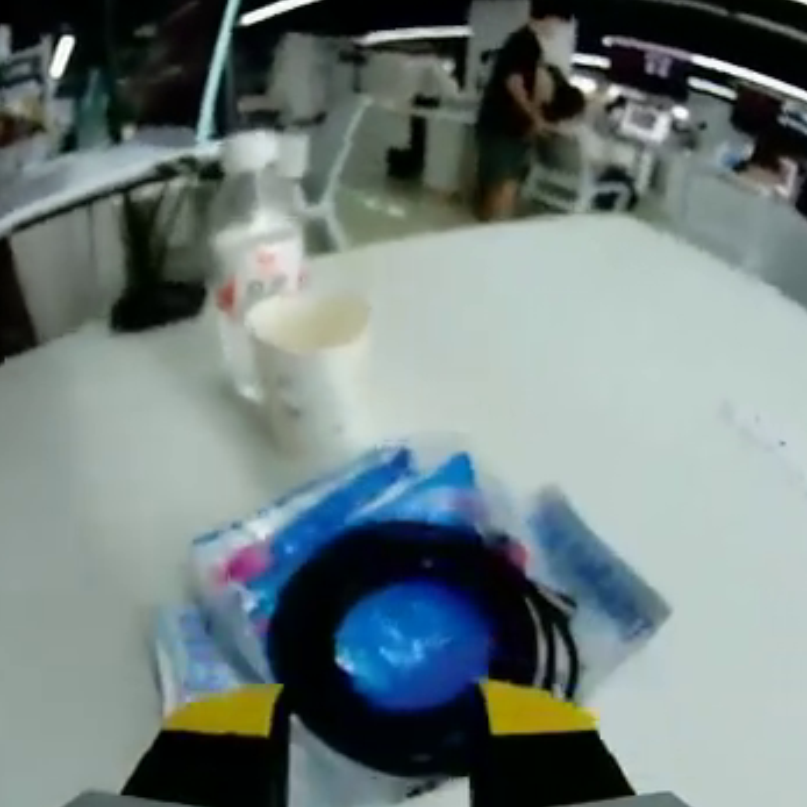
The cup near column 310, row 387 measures 0.060 m across.
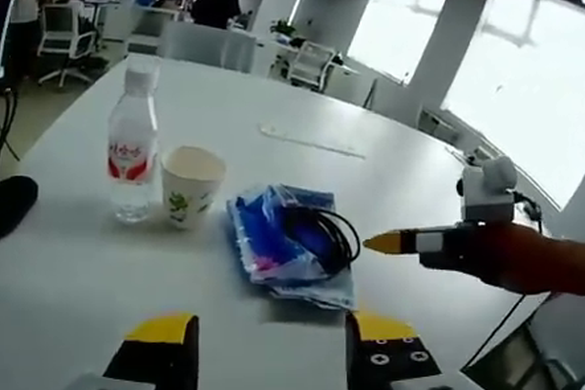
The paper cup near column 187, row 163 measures 0.061 m across.
